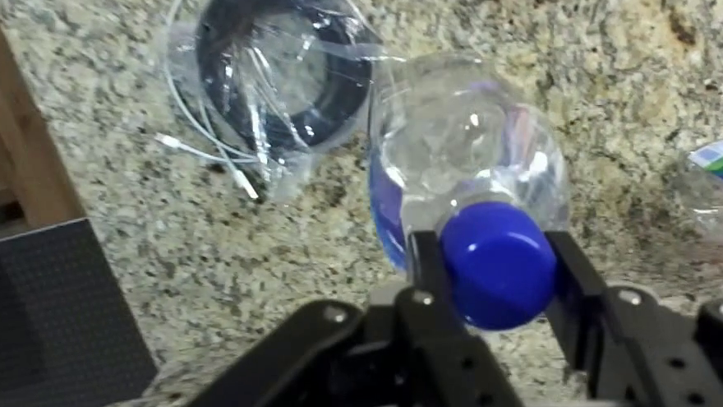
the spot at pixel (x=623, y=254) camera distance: 0.489 m
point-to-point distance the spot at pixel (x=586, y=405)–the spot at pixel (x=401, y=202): 0.098 m
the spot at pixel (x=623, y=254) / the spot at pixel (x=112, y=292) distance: 1.284 m
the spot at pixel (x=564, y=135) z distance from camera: 0.466 m
